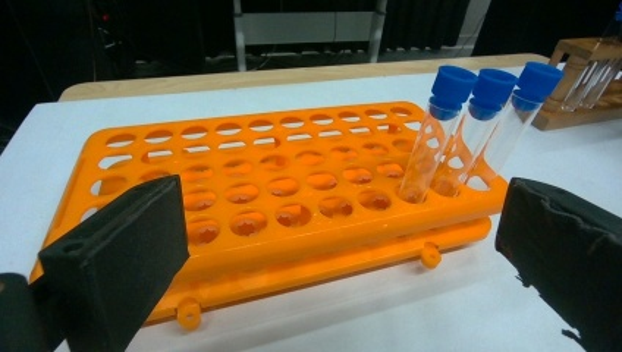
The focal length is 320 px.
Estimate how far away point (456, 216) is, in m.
0.18
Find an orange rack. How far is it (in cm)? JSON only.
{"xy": [301, 220], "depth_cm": 16.5}
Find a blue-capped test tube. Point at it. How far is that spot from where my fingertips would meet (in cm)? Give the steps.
Where the fingertips would meet: at (338, 197), depth ≈ 11.4 cm
Blue-capped test tube: at (454, 82), depth ≈ 13.0 cm
Ahead = object depth - fingertip depth = 13.0 - 11.4 = 1.6 cm
Right of the fingertips ≈ 4.9 cm
Down from the fingertips ≈ -4.6 cm
Total distance = √(ahead² + right² + down²) = √(1.6² + 4.9² + (-4.6)²) = 6.9 cm
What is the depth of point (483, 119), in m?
0.15
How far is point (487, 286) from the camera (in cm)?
19.0
